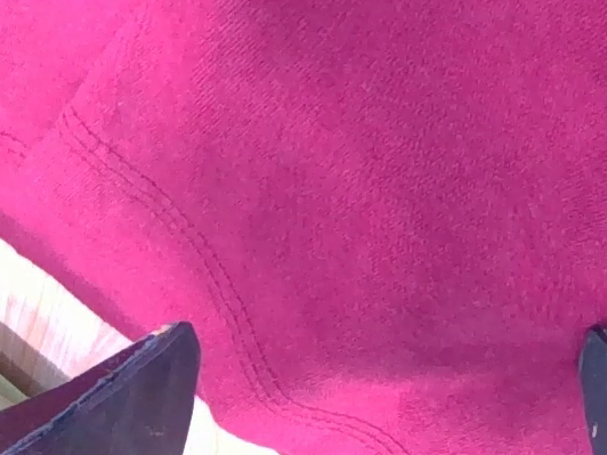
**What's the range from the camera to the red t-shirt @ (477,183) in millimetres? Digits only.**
139

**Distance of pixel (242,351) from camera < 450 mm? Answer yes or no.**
yes

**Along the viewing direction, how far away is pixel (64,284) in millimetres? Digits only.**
214

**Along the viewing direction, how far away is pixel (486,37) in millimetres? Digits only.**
130

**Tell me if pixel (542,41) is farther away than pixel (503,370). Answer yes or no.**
no

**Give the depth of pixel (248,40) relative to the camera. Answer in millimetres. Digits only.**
149

